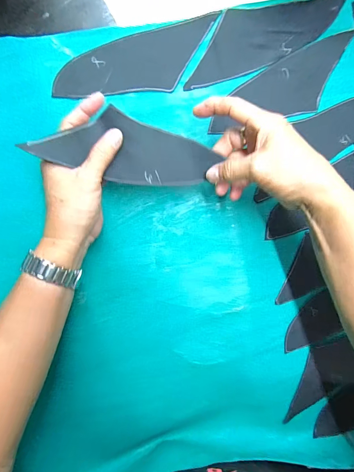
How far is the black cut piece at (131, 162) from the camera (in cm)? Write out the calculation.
Edge pixels: (17, 145), (223, 160)
Physical size ≈ 20.5 cm
Apparent size = √((223 - 17)² + (160 - 145)²) = 207 px
Focal length ≈ 310 px
Depth = focal length × physical size / apparent size = 310 × 20.5 / 207 = 30.7 cm
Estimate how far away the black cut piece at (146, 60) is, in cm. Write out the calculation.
Edge pixels: (52, 95), (219, 13)
Physical size ≈ 21.6 cm
Apparent size = √((219 - 52)² + (95 - 13)²) = 186 px
Depth = focal length × physical size / apparent size = 310 × 21.6 / 186 = 36.0 cm
